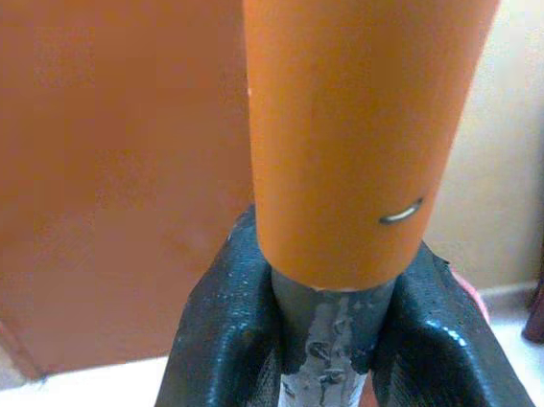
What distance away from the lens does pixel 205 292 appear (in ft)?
0.21

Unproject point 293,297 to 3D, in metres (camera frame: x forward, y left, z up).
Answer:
(0.063, -0.003, -0.015)

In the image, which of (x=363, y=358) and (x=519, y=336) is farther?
(x=519, y=336)

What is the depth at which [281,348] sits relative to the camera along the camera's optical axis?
0.07m

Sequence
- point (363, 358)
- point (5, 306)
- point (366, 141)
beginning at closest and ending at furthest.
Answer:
point (366, 141) → point (363, 358) → point (5, 306)

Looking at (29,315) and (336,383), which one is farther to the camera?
(29,315)

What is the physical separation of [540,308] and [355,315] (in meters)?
1.05

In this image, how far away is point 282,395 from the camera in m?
0.08

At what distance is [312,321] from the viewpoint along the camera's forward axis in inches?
2.52

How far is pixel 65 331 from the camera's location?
0.93 meters

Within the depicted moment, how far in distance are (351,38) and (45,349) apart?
3.684 ft

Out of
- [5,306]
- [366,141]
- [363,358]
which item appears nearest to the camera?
[366,141]

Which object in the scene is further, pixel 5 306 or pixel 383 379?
pixel 5 306

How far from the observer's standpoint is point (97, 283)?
2.827 ft

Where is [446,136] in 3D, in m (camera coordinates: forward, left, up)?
(0.055, -0.025, 0.010)

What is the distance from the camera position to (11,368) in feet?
3.20

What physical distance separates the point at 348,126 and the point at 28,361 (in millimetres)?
1165

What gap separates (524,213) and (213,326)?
99.8 cm

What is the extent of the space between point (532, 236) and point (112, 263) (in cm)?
96.1

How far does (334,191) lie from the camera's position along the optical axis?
5.7cm

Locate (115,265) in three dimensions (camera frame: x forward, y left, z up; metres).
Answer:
(0.840, 0.332, -0.133)

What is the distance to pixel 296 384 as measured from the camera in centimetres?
7.8
